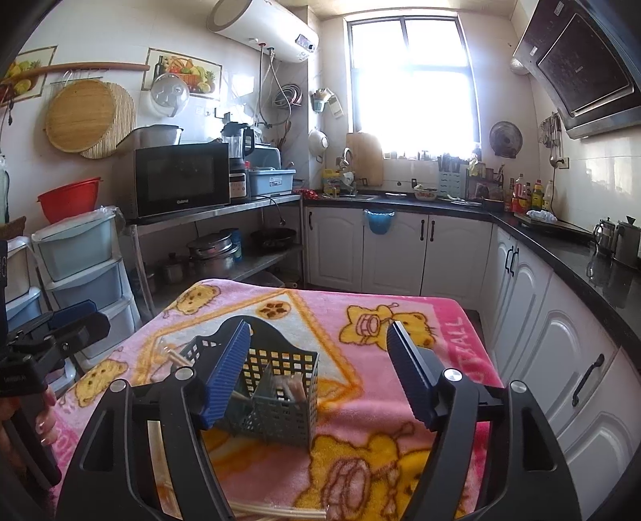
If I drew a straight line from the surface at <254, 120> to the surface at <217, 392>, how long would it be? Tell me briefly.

roughly 195 centimeters

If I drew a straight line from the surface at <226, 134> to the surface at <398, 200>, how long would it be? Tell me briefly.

roughly 112 centimeters

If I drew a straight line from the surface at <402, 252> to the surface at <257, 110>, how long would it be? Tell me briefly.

roughly 150 centimeters

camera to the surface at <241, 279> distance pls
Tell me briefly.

That's 122 centimeters.

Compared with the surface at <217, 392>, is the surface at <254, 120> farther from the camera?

Yep

